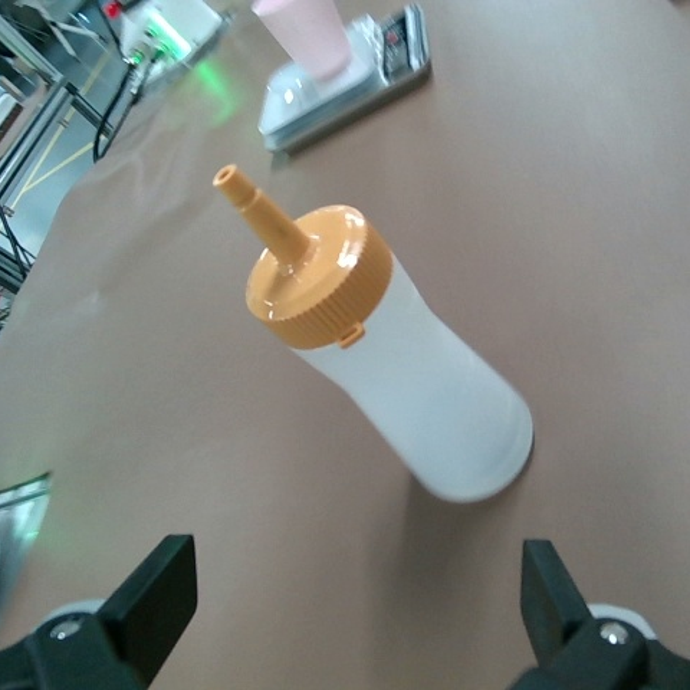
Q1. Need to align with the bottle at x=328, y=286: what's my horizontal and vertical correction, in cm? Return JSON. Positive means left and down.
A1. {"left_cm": 1.2, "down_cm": -7.7}

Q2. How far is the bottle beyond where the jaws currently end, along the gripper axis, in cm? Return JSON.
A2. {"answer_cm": 2.6}

